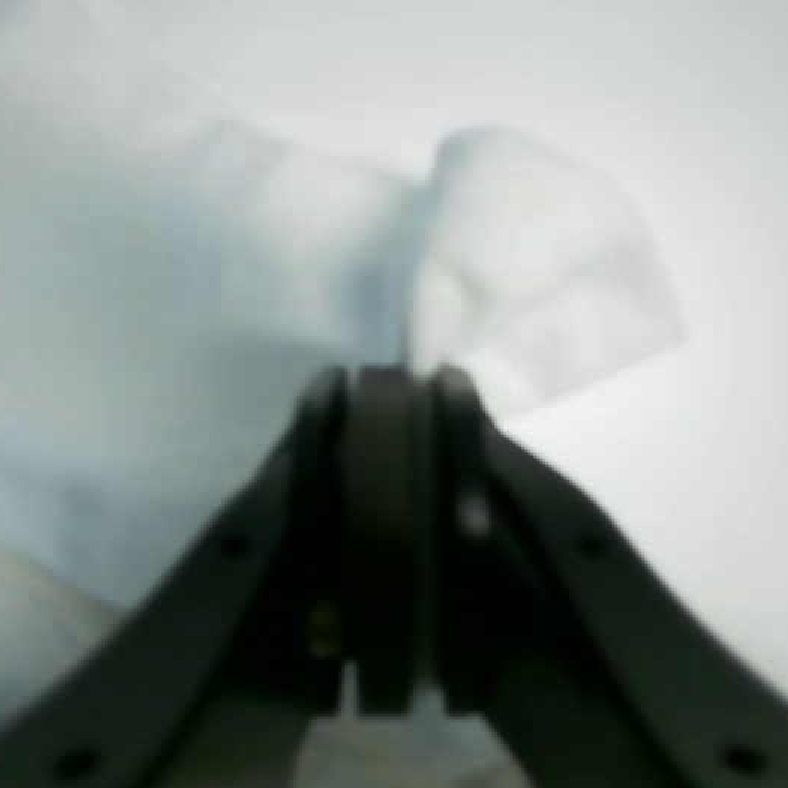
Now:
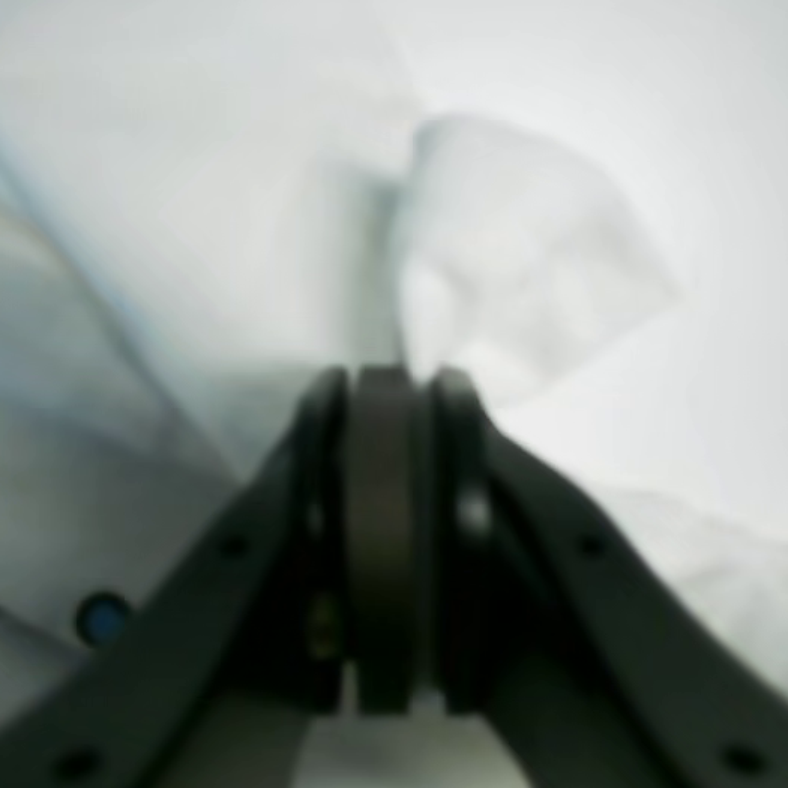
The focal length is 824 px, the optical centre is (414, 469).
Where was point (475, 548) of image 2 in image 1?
on the gripper
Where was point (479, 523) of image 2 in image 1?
on the gripper
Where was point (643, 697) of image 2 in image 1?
on the gripper
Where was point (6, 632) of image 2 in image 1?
out of view
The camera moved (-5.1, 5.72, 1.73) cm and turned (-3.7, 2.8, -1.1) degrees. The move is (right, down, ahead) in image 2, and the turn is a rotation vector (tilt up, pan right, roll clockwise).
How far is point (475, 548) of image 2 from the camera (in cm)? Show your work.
Same point in image 1: it moves with the camera, so can't triangulate
Depth ≈ 9.2 cm
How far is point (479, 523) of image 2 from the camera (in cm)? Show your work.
Same point in image 1: it moves with the camera, so can't triangulate
Depth ≈ 9.2 cm
